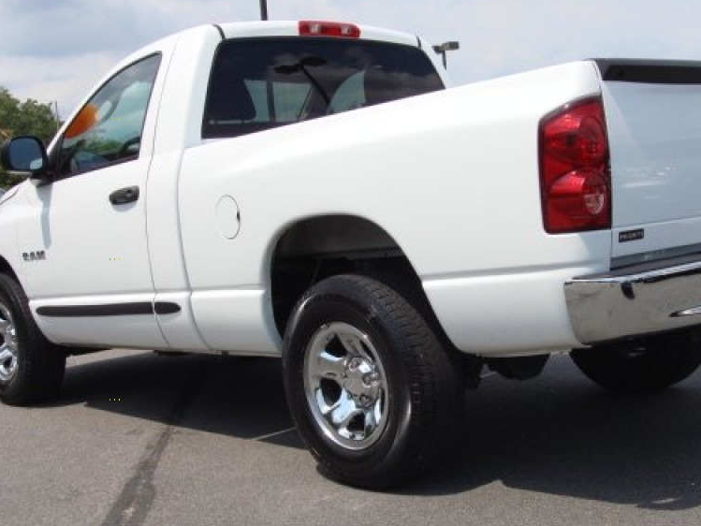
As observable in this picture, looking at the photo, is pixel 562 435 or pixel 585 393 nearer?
pixel 562 435

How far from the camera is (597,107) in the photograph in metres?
3.25

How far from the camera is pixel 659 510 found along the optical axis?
11.5 feet

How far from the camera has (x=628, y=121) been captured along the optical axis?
10.9 ft

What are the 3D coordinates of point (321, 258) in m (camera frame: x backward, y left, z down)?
(-4.57, 0.14, -0.02)

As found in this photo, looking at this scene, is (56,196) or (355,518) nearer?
(355,518)

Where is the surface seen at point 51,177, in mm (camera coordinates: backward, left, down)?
(-5704, 1721, -491)

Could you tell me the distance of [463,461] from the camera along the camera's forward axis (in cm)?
432

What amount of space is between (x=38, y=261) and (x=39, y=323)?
1.30 ft

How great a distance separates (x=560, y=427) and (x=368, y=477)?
129 centimetres

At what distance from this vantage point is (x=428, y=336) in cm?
372

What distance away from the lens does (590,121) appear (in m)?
3.22

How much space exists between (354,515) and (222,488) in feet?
2.52

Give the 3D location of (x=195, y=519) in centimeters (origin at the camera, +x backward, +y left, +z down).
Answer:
(-388, 62, 103)

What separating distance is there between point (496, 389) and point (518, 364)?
1822 millimetres

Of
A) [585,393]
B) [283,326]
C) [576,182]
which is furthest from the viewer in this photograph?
[585,393]

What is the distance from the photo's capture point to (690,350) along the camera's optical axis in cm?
502

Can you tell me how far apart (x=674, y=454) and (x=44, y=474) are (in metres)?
2.94

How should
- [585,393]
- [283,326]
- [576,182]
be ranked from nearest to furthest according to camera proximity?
[576,182]
[283,326]
[585,393]

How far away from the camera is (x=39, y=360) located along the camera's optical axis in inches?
241

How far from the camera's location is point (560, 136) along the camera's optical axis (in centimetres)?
321

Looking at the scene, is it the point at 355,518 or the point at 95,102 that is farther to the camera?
the point at 95,102

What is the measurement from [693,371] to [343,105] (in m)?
2.38
